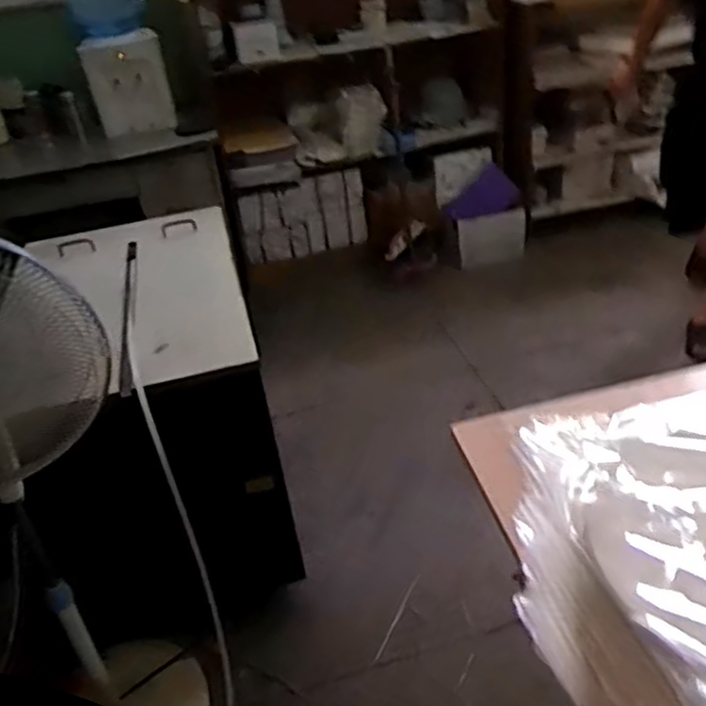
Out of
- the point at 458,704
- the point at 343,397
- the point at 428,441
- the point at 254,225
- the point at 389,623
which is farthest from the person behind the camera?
the point at 254,225

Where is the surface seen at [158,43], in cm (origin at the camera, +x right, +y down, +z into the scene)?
(-65.9, -104.8, 239.2)

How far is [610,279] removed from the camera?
243.3 cm

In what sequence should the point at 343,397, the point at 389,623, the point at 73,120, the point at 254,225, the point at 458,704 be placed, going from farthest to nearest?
the point at 254,225
the point at 73,120
the point at 343,397
the point at 389,623
the point at 458,704

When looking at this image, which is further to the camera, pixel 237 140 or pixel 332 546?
pixel 237 140

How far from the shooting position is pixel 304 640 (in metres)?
1.543

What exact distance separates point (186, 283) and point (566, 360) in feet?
4.654

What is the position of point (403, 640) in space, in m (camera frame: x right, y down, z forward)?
(0.110, 0.628, 1.542)

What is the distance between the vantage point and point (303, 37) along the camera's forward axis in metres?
2.615

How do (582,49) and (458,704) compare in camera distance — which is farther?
(582,49)

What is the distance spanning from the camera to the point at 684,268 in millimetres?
2451

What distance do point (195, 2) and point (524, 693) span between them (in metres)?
2.166

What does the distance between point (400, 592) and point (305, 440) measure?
567mm

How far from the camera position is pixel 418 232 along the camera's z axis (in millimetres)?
2683

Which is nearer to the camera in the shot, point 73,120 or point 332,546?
point 332,546

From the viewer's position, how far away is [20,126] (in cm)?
231.6

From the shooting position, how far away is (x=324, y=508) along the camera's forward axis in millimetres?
1842

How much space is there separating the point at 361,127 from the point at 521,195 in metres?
0.703

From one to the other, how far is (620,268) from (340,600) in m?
1.519

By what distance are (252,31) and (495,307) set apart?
1.303 metres

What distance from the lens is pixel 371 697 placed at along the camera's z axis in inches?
57.62

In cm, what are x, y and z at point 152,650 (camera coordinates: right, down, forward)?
(-43.5, 64.5, 152.9)

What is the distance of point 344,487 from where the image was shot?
74.76 inches
